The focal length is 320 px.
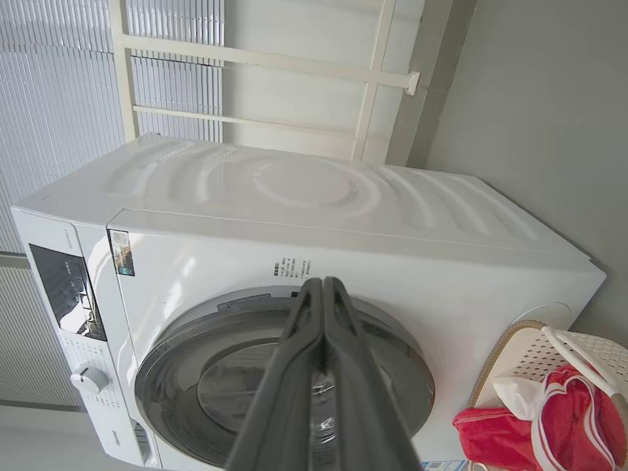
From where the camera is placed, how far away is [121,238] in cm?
39.8

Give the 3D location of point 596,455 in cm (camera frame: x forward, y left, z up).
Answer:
(37.6, -36.2, -28.0)

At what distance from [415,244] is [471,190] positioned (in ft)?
1.25

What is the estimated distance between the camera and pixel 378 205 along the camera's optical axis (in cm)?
57.9

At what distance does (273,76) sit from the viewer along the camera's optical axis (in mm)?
1244

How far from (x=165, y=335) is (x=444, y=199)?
0.56m

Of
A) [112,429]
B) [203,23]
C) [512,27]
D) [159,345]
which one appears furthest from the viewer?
[203,23]

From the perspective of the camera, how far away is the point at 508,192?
0.75 m

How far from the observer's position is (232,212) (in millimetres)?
469

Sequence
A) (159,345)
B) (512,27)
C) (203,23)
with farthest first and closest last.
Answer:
(203,23), (512,27), (159,345)

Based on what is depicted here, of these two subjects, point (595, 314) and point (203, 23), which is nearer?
point (595, 314)

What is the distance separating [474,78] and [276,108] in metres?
0.70

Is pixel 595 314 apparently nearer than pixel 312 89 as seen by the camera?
Yes

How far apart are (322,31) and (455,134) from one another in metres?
0.61

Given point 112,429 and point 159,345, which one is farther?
point 112,429

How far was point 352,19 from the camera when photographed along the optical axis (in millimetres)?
1199

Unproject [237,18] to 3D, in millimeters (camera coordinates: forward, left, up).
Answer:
(1113, 259, 722)

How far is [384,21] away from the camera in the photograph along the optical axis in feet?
3.73

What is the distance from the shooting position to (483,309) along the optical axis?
477 millimetres

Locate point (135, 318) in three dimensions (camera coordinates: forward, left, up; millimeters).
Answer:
(457, 263, -121)

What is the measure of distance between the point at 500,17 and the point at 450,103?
280 mm

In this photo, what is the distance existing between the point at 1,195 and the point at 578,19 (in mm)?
2043

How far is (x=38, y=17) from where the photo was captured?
1.11m
